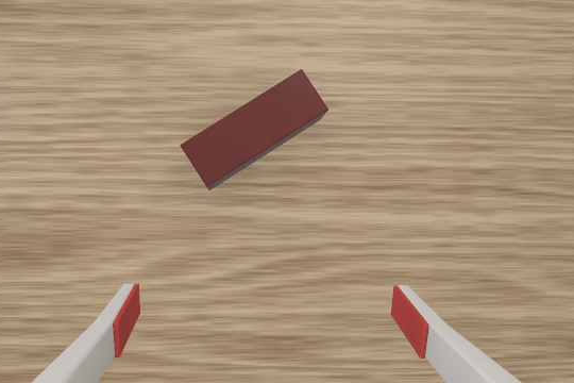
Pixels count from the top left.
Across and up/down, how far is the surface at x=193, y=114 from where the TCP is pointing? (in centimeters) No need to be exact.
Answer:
Slide 5 cm to the left and 6 cm up.
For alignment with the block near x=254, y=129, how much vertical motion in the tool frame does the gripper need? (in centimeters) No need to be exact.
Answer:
I'd say 5 cm up.
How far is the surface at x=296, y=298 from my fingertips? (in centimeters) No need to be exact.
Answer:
That's about 20 cm.
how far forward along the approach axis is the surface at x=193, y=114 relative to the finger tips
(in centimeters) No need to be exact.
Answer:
The surface at x=193, y=114 is 22 cm ahead.
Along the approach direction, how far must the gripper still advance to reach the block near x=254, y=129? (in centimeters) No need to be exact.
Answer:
18 cm from the fingertips.
